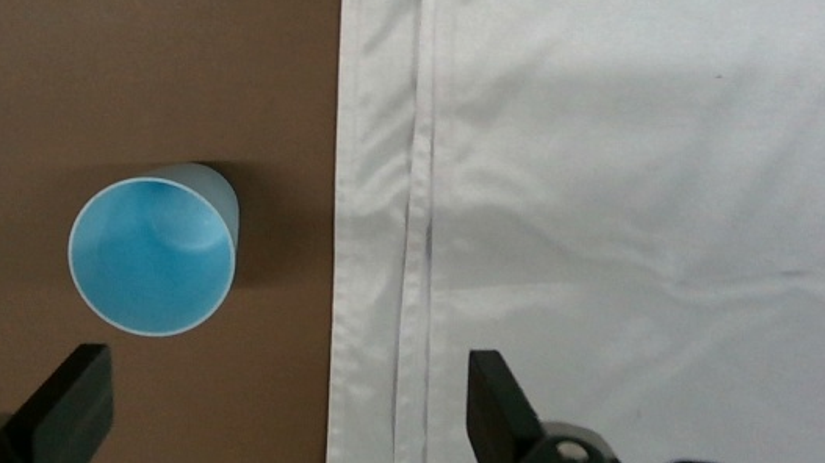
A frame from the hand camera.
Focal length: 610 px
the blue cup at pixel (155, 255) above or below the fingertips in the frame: above
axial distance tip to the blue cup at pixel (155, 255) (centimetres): 18
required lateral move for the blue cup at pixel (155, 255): left
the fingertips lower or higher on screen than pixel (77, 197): lower
